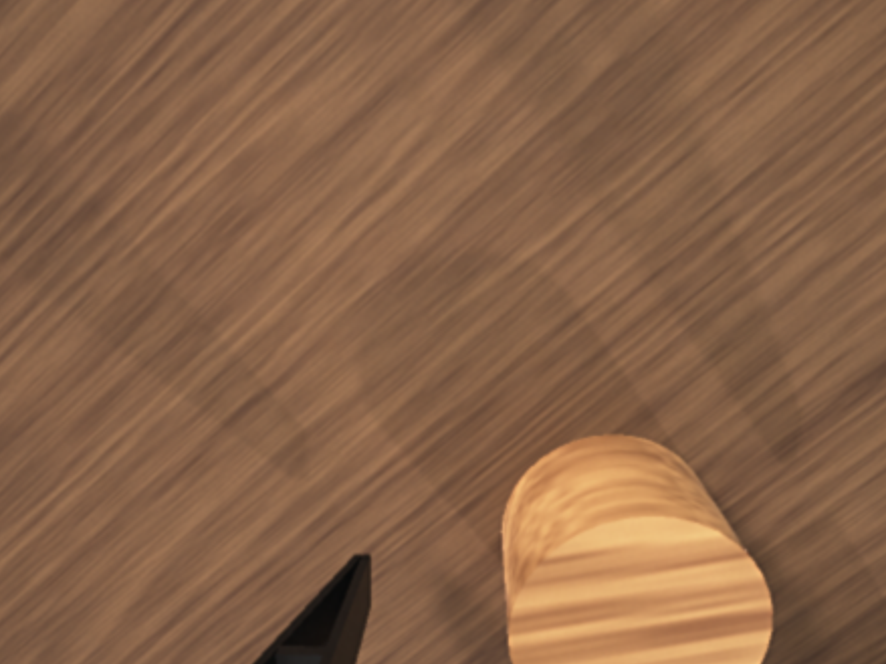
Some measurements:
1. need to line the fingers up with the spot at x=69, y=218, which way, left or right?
left
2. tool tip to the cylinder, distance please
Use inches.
0.7
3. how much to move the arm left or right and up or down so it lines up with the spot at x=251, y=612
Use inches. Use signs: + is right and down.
-3.2, +0.7
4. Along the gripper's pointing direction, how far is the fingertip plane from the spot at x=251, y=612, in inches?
0.5
